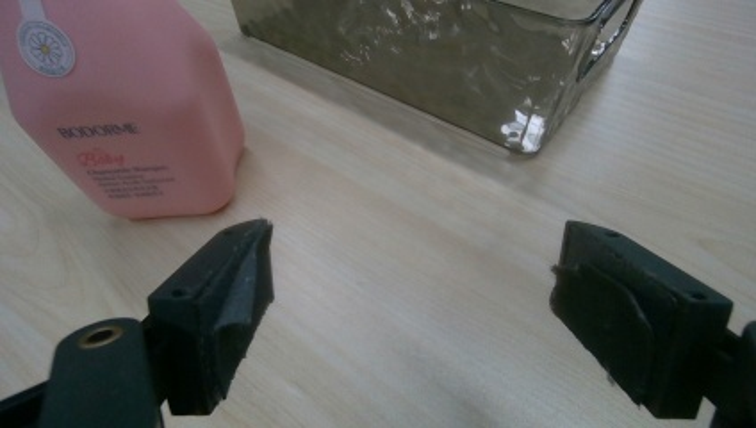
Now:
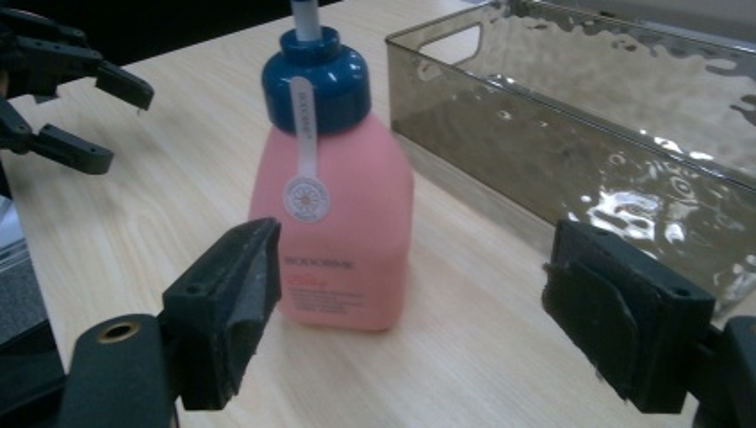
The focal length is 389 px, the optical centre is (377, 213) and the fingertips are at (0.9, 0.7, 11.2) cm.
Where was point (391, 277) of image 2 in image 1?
[190, 139]
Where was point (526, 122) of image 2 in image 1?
out of view
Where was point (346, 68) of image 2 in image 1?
out of view
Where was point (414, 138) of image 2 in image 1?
[264, 37]
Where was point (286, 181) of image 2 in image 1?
[15, 28]
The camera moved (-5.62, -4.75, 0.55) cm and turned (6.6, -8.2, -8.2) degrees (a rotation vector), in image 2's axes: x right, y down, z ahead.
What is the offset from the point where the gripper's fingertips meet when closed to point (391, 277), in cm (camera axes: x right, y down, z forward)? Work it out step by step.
In image 1: (190, 139)
Lens distortion: small
Corrected for the turn = (190, 139) rotated by (-6.6, 8.2, 8.2) degrees = (265, 167)
Disparity in x = 265 - 391 = -126 px
Pixels from centre = 265 - 377 = -112 px
Depth = (focal length * move right - pixels from centre * move ahead) / disparity = (389 * (-5.62) - (-112) * 0.55) / (-126) = (-2186.18 - (-61.6)) / (-126) = -2124.58 / (-126) = 16.9 cm
Right of the camera = (x - centre x) * depth / focal length = (391 - 377) * 16.9 / 389 = 0.6 cm
Down from the camera = (y - centre y) * depth / focal length = (277 - 213) * 16.9 / 389 = 2.8 cm
Offset = (right, down, depth) - fingertips = (0.6, 2.8, 16.9) - (0.9, 0.7, 11.2) = (-0.3, 2.1, 5.7) cm
Between the fingers? no
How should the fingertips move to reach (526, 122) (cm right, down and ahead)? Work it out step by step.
In image 1: out of view, so can't triangulate
Depth ≈ 22.2 cm
Right of the camera = (x - centre x) * depth / focal length = (526 - 377) * 22.2 / 389 = 8.5 cm
Down from the camera = (y - centre y) * depth / focal length = (122 - 213) * 22.2 / 389 = -5.2 cm
Offset = (right, down, depth) - fingertips = (8.5, -5.2, 22.2) - (0.9, 0.7, 11.2) = (7.6, -5.9, 11.0) cm
Between the fingers? no
